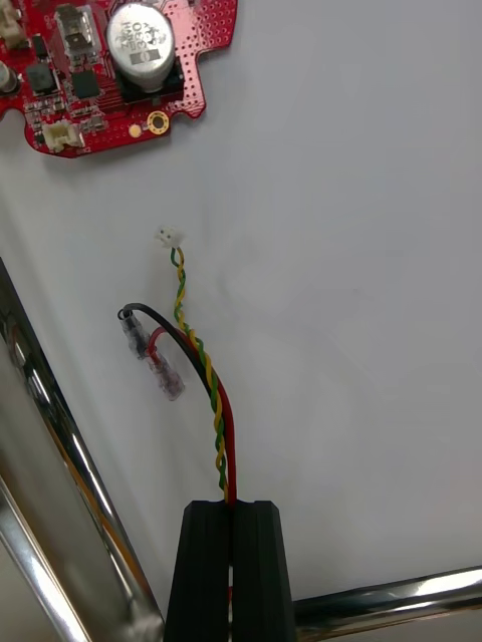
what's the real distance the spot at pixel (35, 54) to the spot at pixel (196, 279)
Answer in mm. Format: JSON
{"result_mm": 74}
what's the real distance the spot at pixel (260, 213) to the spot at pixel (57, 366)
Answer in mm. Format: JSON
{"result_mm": 89}
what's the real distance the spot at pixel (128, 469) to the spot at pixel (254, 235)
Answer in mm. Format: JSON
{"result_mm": 103}
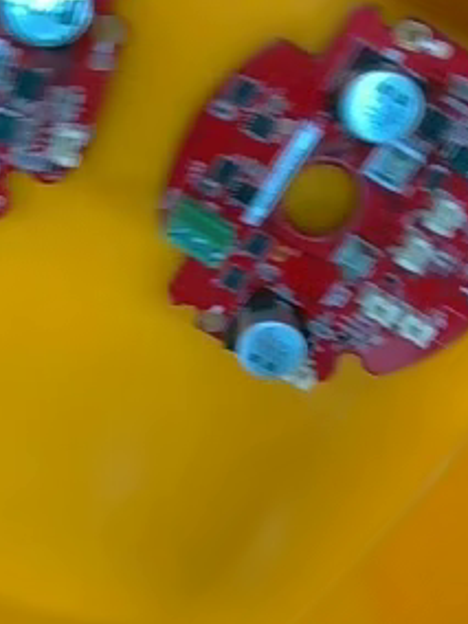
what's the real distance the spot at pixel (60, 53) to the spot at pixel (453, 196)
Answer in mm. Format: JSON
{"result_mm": 99}
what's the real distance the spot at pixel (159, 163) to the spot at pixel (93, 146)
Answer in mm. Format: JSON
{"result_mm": 17}
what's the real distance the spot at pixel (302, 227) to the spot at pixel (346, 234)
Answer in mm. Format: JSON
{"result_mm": 11}
